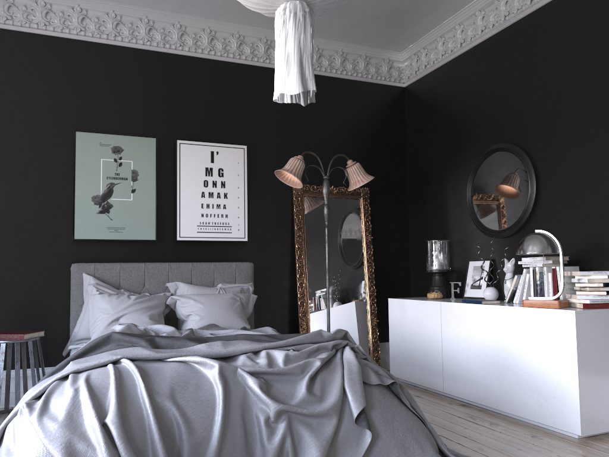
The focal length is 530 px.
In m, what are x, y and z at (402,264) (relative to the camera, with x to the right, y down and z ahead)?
(1.22, 0.32, 6.54)

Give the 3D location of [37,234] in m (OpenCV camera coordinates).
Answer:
(-2.52, -0.04, 4.99)

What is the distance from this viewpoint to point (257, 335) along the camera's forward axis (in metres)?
3.66

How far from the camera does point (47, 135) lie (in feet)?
16.7

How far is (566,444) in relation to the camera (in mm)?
3528

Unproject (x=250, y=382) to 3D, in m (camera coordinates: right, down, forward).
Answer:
(-0.30, 0.79, 2.89)

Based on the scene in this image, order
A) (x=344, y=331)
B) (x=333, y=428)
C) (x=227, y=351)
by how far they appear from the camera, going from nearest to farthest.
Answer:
(x=333, y=428), (x=227, y=351), (x=344, y=331)

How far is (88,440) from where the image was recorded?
2.46 meters

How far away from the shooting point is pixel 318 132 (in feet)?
20.4

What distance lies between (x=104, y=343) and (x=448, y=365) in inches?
120

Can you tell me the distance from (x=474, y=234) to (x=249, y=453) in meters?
3.63

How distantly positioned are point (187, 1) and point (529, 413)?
15.9ft

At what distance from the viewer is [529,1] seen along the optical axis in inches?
188

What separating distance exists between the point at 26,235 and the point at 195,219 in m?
1.59

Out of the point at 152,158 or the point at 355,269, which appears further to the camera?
the point at 355,269

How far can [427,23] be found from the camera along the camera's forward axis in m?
5.83

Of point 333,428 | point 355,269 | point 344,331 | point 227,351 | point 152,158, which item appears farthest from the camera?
point 355,269

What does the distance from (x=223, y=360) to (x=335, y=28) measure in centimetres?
422

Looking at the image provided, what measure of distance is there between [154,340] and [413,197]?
4.11m

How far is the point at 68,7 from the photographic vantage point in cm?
518

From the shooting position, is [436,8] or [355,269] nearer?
[436,8]

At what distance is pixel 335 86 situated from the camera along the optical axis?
6339mm

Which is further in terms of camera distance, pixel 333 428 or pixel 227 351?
pixel 227 351
